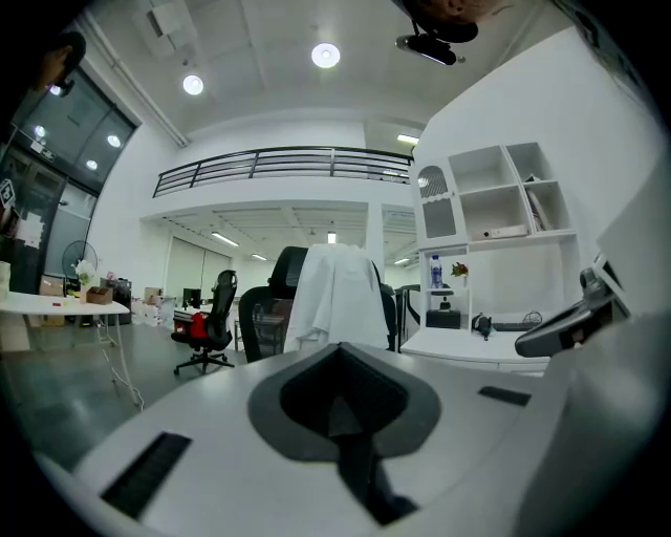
Estimate the camera's range to the spot at pixel <402, 276>. I need it in feet.
=> Seen from the camera, the spot at pixel <402, 276> lies at a depth of 16.9 feet.
How far away from the viewer does the spot at pixel <349, 221> sit, in feet?
=> The camera sees the spot at pixel <349, 221> at a depth of 11.8 feet.
Quick one: the spot at pixel <255, 149> or the spot at pixel <284, 313>, which is farther out from the camera?
=> Of the spot at pixel <284, 313> and the spot at pixel <255, 149>, the one farther from the camera is the spot at pixel <255, 149>.
So is the spot at pixel <345, 188> further from the camera than 14 feet, would you say?
=> Nope
distance the spot at pixel <305, 238> and the spot at pixel <345, 188>
I need it in feet.
=> The estimated distance from the spot at pixel <345, 188> to the spot at pixel <305, 238> is 7.2 feet.
